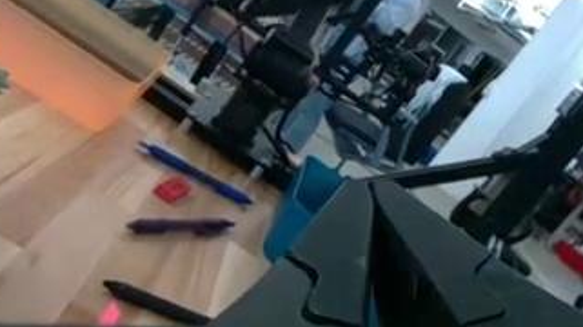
How do pixel column 424, row 277 and pixel column 493, row 173 compare, which is closer to the camera? -> pixel column 424, row 277
Looking from the camera, how much further away is pixel column 166, row 149 than pixel column 280, row 286? -> 0.596 meters
What's the depth to pixel column 567, row 77? -> 3.620 meters
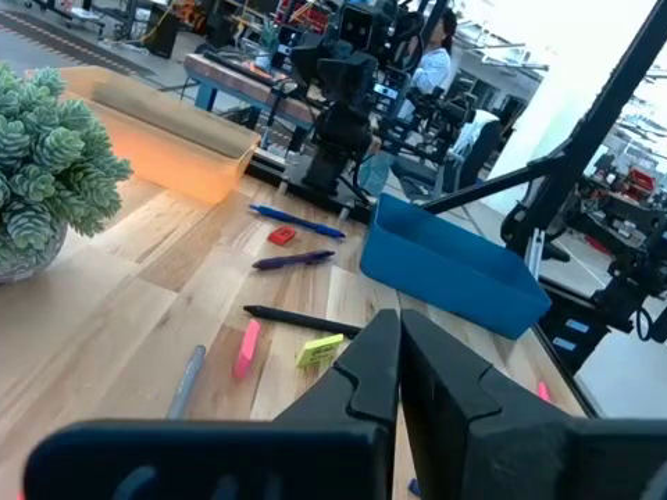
How do pixel column 571, row 47 and pixel column 6, row 242 compare, which is closer to the camera? -> pixel column 6, row 242
Looking from the camera, how much further away is pixel column 516, row 132 than pixel column 20, row 136? -> 3.423 meters
What's the depth to pixel column 384, row 93? -> 0.593 meters
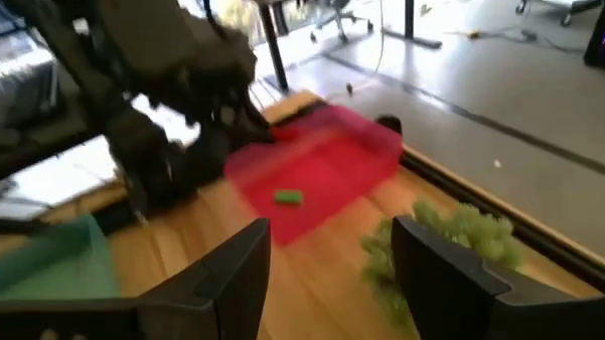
How do pixel column 284, row 60 and pixel column 59, row 233 compare, which is closer to the camera? -> pixel column 59, row 233
What's the depth to pixel column 140, row 114? -> 0.512 meters
